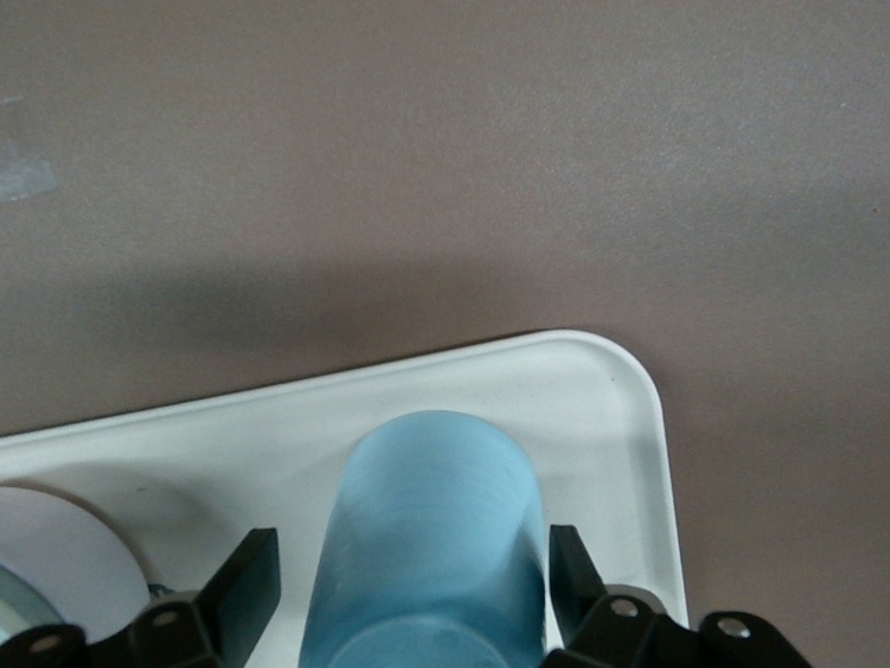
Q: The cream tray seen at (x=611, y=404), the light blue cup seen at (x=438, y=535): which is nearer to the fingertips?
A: The light blue cup.
